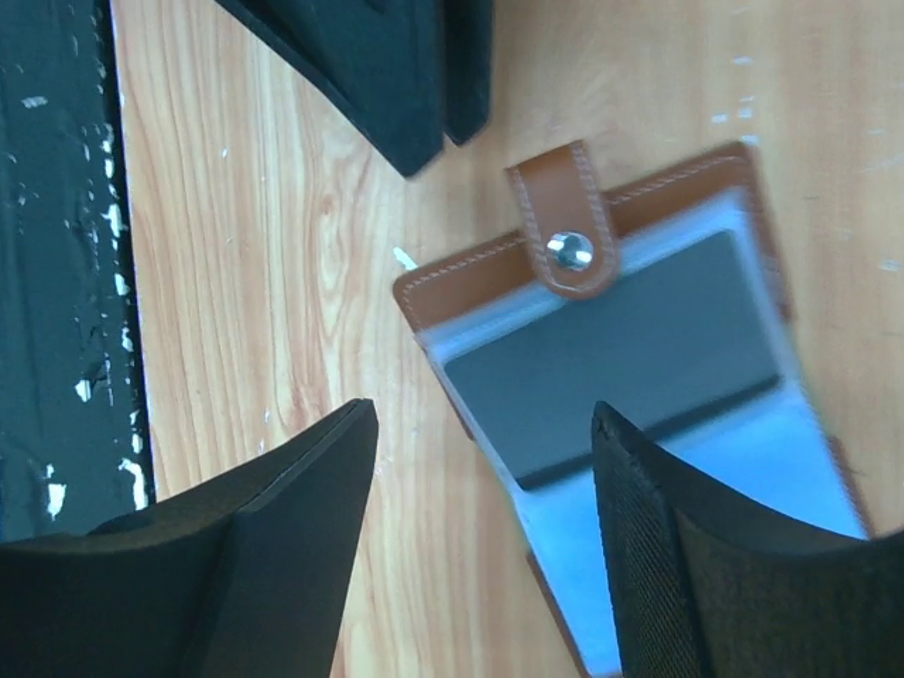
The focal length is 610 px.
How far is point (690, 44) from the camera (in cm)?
18.5
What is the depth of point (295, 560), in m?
0.094
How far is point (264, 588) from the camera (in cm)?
8.2
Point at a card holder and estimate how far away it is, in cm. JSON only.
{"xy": [620, 307], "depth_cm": 16.2}
